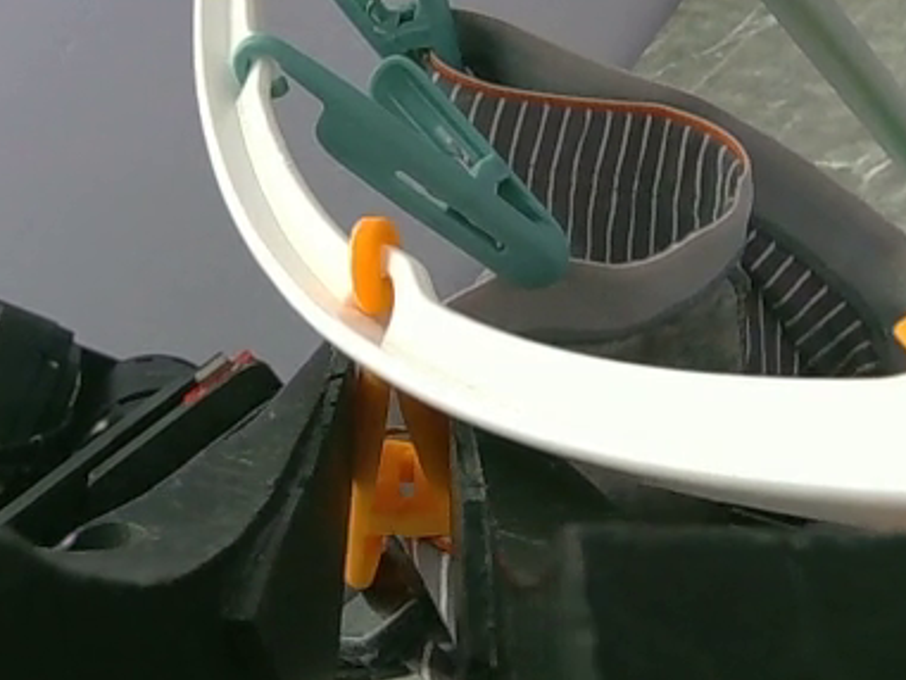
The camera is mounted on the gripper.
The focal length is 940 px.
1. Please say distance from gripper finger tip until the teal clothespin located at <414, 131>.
45mm
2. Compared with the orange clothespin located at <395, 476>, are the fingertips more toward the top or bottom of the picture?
Top
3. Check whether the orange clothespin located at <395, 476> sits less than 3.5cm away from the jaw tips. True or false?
True
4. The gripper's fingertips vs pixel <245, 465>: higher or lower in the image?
Higher
